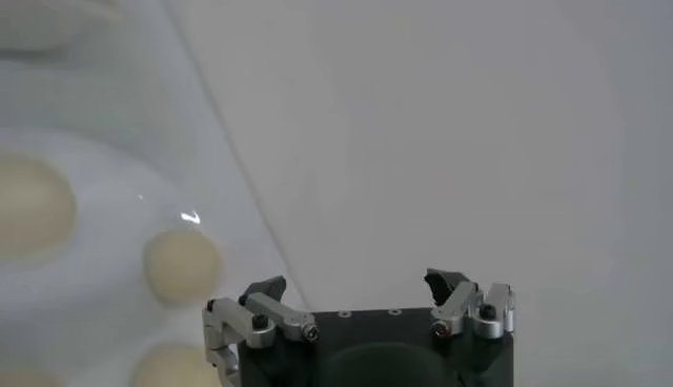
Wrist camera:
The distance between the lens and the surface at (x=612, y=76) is 0.416 m.
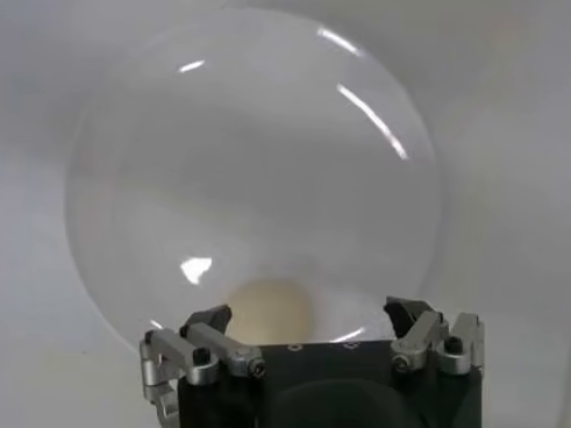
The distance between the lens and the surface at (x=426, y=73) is 0.364 m.
